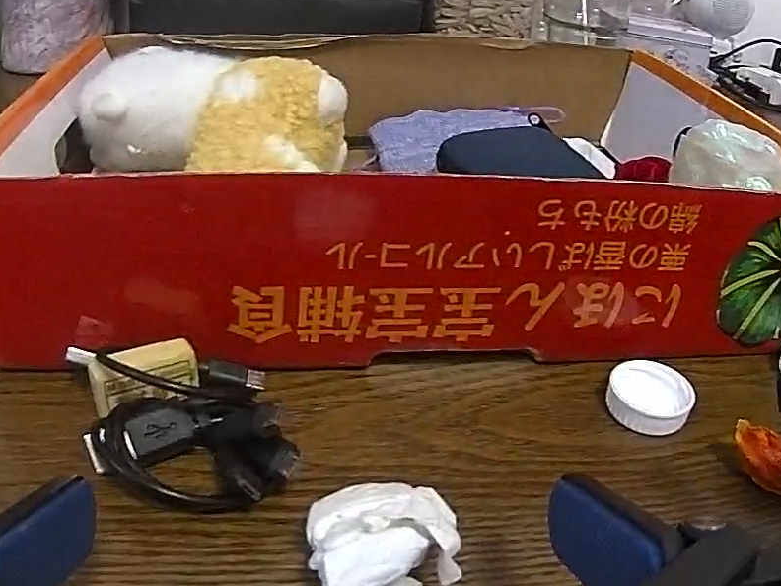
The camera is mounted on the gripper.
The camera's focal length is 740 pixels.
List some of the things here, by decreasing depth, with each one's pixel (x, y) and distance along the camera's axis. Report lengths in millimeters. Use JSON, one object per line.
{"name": "plush toy", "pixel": [152, 108], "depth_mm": 296}
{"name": "white bottle cap", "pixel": [647, 398], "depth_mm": 221}
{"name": "black cable", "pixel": [223, 415], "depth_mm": 207}

